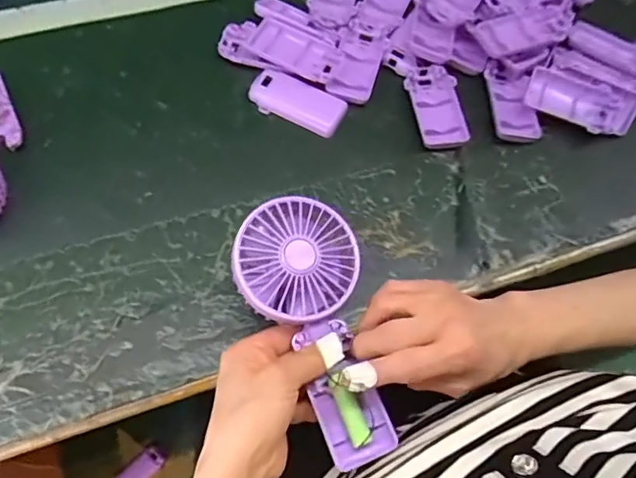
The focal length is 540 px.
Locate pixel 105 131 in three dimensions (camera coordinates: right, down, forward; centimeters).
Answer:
(-20.2, -10.1, 50.9)

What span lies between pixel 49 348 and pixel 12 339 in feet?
0.100

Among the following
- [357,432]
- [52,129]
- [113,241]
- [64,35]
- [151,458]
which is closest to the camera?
[357,432]

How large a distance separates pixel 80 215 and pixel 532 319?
379 millimetres

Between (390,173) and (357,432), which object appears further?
(390,173)

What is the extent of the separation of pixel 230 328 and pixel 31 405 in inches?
6.15

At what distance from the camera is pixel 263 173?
0.500 metres

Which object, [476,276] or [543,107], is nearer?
[476,276]

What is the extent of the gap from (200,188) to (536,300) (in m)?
0.300

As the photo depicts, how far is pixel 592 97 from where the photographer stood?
21.38 inches

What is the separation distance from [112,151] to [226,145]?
4.15 inches

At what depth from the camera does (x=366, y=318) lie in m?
0.355

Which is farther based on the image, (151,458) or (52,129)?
(151,458)

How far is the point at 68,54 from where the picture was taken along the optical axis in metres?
0.549

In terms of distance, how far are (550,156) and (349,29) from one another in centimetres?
24.6

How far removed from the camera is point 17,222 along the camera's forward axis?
1.523ft

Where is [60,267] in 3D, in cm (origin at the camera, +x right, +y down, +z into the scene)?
(-21.6, 2.4, 44.9)

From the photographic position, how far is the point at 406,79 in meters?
0.552

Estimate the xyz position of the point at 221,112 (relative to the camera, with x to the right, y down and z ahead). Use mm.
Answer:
(-94, -123, 524)

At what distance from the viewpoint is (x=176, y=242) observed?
1.531 feet

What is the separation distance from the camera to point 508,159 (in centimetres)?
53.1

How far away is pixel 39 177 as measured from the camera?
19.06 inches

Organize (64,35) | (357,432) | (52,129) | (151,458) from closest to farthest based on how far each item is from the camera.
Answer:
(357,432) < (52,129) < (64,35) < (151,458)
